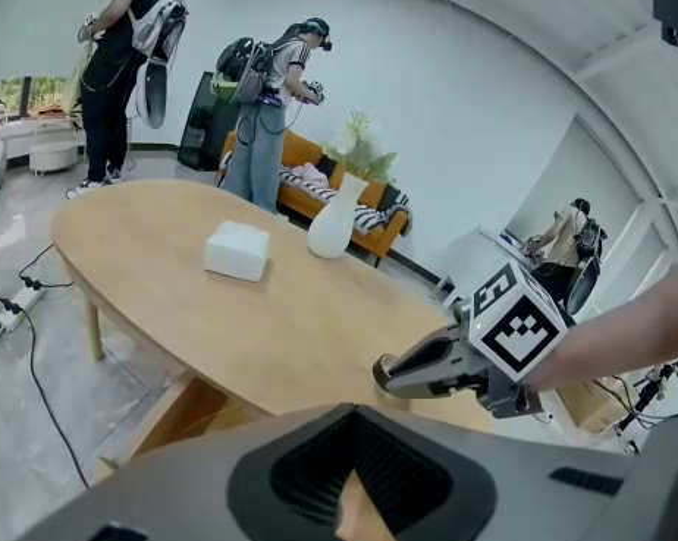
[INFO] farther from camera (the spot at pixel (176, 321) vs the spot at pixel (512, 239)): The spot at pixel (512, 239)
[INFO] the spot at pixel (360, 211) depth from viewpoint: 68.3 inches
[INFO] measured distance the spot at pixel (512, 239) to the spot at pixel (366, 373): 102.7 inches
[INFO] straight-line distance the spot at pixel (275, 179) to the spot at pixel (360, 211): 26.5 inches
[INFO] estimated depth of the spot at pixel (216, 342): 9.3 inches
[INFO] closer to viewer the spot at pixel (168, 310) vs the spot at pixel (366, 373): The spot at pixel (168, 310)
[INFO] the spot at pixel (275, 179) camera depth: 60.4 inches
